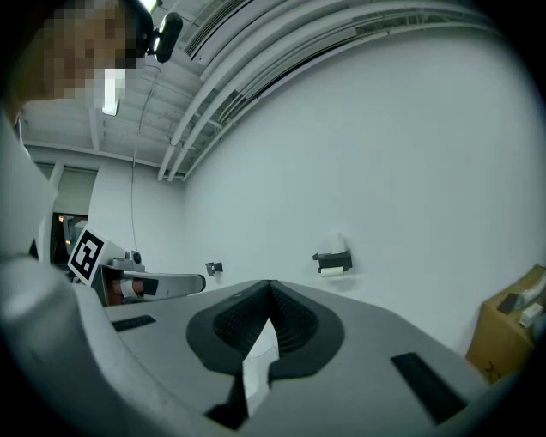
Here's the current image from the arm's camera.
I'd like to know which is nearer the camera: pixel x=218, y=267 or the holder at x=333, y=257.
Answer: The holder at x=333, y=257
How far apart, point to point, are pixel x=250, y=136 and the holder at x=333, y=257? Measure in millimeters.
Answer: 1292 mm
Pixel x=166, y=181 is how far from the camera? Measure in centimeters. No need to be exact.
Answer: 207 cm
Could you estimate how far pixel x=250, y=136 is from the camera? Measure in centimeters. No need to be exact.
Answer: 117 cm
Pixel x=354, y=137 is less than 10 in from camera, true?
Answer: No
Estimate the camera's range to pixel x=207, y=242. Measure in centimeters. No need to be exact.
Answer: 150 cm
